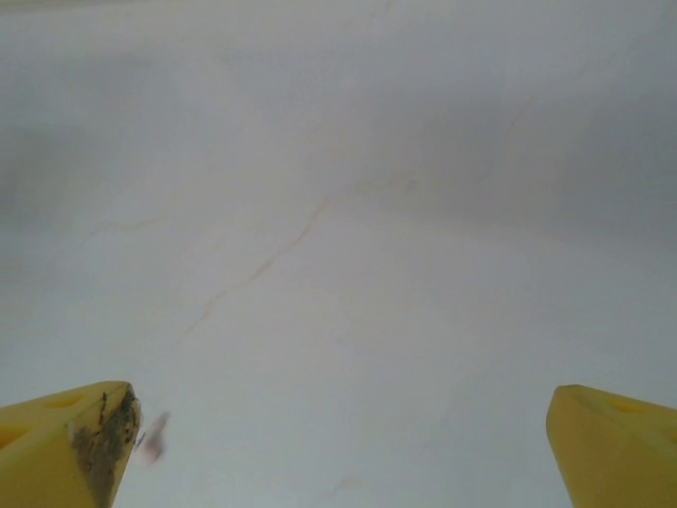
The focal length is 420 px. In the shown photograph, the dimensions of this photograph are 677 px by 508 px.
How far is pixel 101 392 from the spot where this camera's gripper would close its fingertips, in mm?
50

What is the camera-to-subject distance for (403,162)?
326 millimetres

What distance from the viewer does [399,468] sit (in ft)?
0.85

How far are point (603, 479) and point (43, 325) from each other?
17.47 inches

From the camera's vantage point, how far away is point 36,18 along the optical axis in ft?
1.81

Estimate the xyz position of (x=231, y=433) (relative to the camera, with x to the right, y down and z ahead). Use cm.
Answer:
(-7.5, 13.1, 29.8)

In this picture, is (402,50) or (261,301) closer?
(261,301)

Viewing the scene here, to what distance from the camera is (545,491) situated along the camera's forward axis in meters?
0.23

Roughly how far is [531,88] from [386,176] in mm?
128

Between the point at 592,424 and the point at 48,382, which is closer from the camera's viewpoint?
the point at 592,424

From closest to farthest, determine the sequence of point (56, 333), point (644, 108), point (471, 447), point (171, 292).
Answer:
point (471, 447) < point (644, 108) < point (171, 292) < point (56, 333)

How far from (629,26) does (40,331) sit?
554 millimetres

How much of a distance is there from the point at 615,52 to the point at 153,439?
0.45 m

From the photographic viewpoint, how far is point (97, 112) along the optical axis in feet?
1.49

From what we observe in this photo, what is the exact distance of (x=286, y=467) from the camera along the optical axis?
280mm

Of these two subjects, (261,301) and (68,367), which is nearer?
(261,301)

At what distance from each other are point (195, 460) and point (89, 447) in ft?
0.84

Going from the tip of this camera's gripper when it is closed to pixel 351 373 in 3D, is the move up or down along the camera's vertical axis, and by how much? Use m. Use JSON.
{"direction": "down", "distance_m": 0.050}

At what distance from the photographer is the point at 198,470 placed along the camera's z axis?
0.30 meters

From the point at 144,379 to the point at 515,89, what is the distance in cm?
37.2

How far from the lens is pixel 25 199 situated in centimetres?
44.5

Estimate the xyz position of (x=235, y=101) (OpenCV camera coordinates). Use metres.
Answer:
(-0.096, -0.146, 0.400)

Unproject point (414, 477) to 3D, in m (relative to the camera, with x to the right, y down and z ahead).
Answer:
(0.049, 0.140, 0.256)

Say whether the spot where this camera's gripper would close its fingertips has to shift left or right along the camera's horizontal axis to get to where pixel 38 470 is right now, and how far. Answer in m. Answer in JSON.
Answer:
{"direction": "left", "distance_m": 0.049}

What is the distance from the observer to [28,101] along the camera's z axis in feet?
1.64

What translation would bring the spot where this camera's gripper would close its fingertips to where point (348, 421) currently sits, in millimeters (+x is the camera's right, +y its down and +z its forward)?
(7, 80, 184)

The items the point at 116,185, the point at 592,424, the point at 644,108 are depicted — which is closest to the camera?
the point at 592,424
